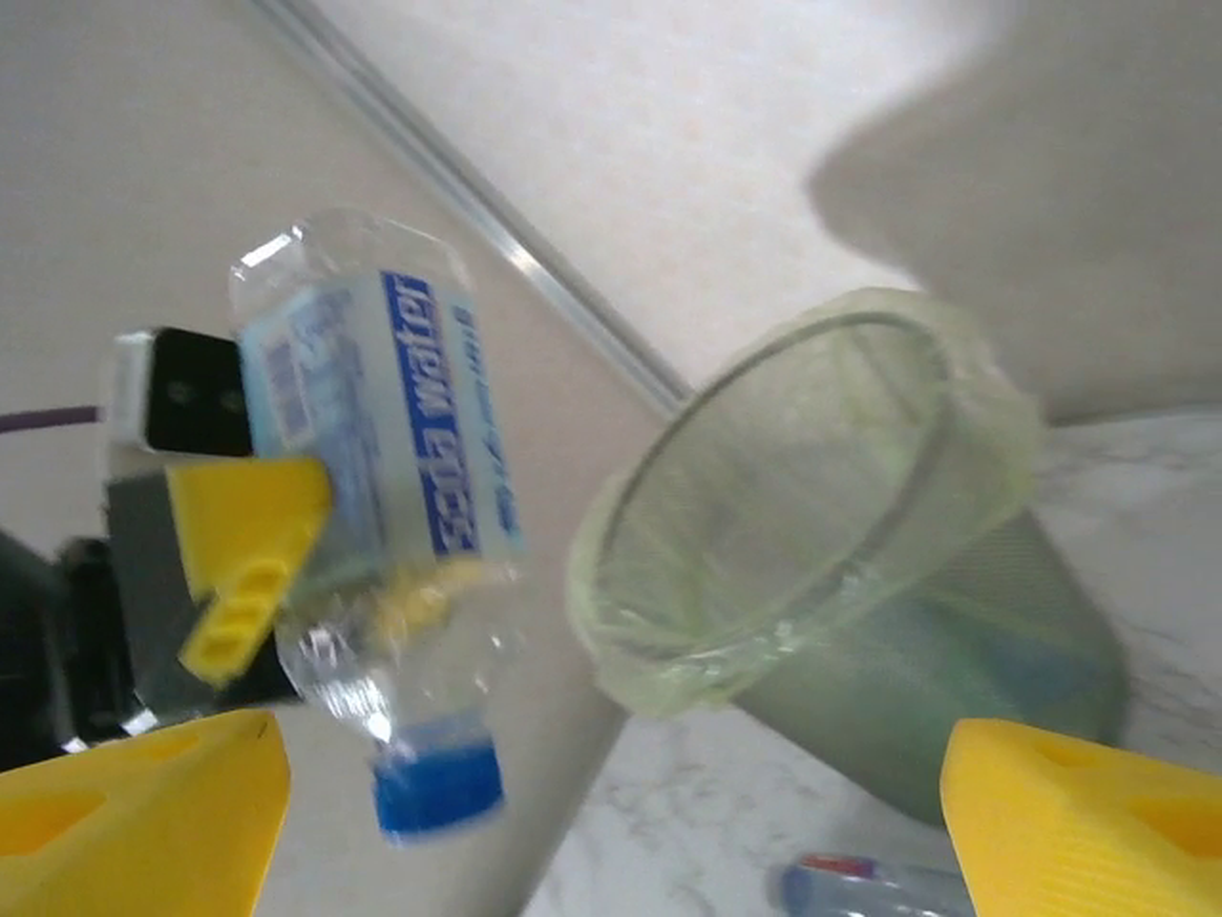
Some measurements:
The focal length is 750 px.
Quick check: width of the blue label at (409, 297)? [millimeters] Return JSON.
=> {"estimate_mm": 12}
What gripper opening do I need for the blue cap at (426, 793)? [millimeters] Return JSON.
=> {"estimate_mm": 18}
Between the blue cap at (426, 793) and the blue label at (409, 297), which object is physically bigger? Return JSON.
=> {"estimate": "blue label"}
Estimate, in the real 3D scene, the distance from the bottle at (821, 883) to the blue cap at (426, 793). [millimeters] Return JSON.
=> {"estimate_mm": 426}
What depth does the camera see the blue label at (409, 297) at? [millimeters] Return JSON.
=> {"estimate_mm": 193}
